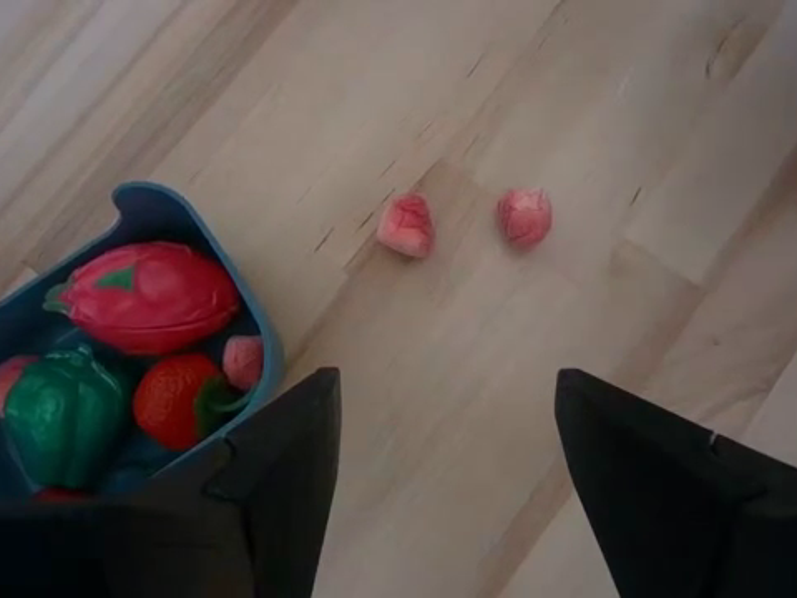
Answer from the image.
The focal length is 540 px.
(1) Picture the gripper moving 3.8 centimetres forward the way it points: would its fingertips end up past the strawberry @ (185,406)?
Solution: No
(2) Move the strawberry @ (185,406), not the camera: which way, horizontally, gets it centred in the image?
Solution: Right
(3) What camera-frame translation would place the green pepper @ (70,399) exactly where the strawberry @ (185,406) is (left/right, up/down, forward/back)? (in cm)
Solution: Right by 4.6 centimetres, down by 0.3 centimetres, forward by 0.2 centimetres
